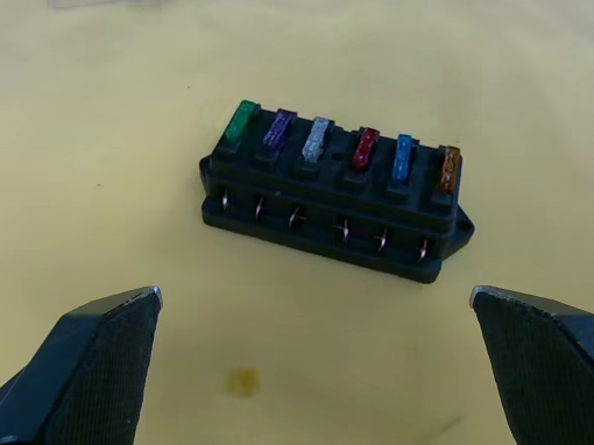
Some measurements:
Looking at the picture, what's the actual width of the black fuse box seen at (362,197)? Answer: Around 1.9 inches.
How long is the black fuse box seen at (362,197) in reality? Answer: Around 4.0 inches.
